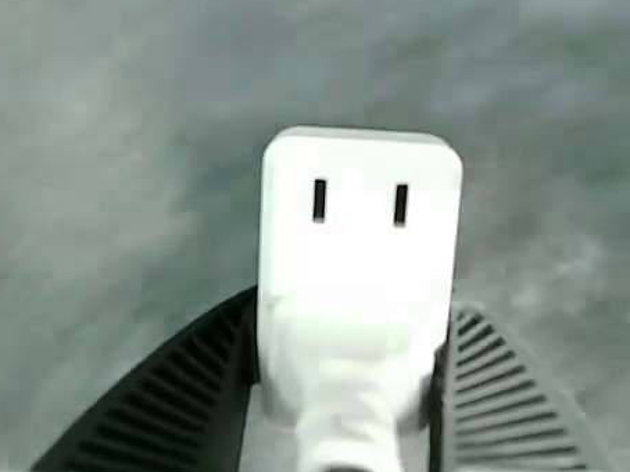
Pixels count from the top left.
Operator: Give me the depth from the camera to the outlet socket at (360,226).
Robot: 10.0 cm
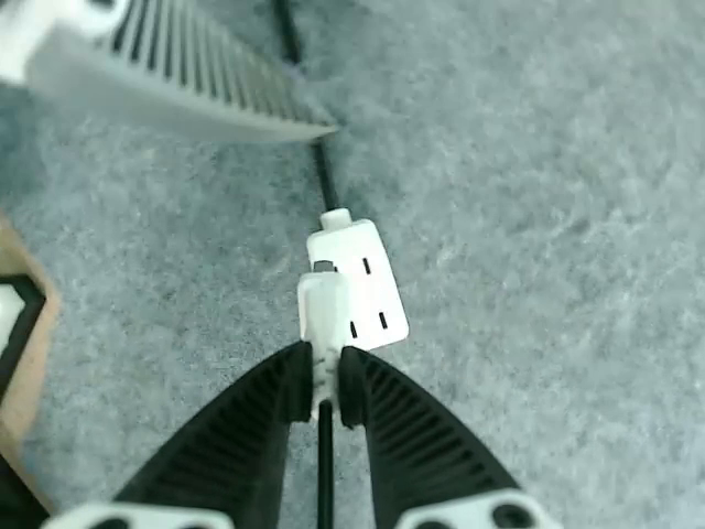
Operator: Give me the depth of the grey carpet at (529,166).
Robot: 21.2 cm
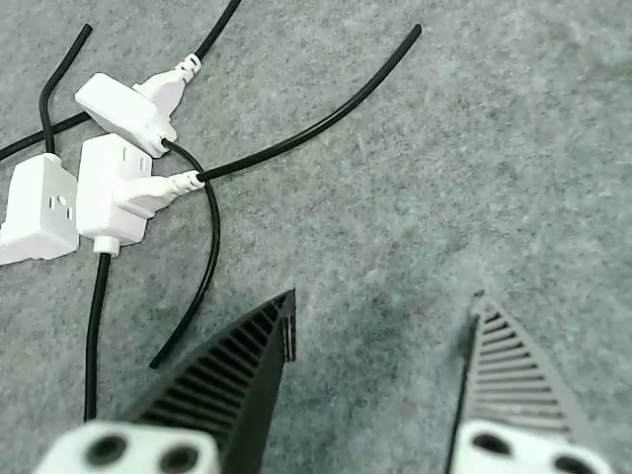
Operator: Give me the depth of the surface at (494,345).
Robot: 10.0 cm
